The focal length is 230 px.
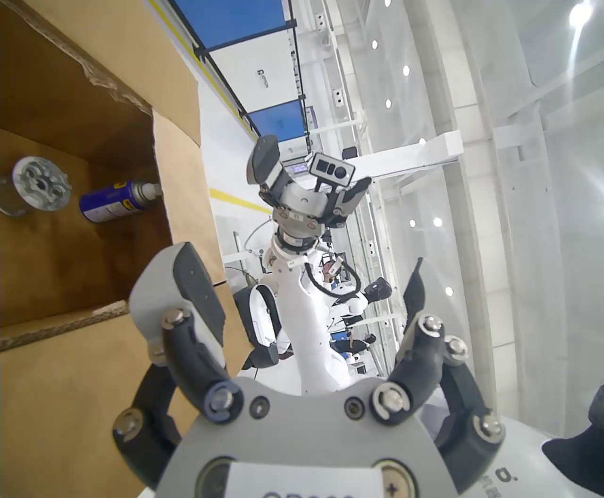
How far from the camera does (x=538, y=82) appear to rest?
3301 millimetres

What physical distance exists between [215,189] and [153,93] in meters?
2.27

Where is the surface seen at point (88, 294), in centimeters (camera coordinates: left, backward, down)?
(30.0, -29.4, 6.3)

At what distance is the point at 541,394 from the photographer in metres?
4.31

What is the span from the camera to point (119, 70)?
0.21 meters

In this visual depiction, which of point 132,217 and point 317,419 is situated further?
point 132,217

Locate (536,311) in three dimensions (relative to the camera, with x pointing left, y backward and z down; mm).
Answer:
(-4966, -4539, 1370)

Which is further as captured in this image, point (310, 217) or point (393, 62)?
point (393, 62)

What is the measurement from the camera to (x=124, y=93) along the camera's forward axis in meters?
0.23

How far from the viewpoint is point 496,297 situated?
18.994 ft

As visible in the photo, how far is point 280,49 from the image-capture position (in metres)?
2.56

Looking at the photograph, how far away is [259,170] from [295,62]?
344.1 centimetres

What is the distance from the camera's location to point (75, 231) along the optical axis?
0.29m

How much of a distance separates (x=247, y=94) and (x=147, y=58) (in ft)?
12.34

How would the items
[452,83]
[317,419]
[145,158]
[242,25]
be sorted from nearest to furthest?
[317,419]
[145,158]
[242,25]
[452,83]

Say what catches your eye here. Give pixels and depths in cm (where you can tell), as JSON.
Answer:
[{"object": "disc", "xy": [40, 184]}, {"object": "spray can", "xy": [113, 200], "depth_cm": 28.9}]

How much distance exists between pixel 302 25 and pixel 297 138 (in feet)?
8.09

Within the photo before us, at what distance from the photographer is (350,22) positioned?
537.5cm
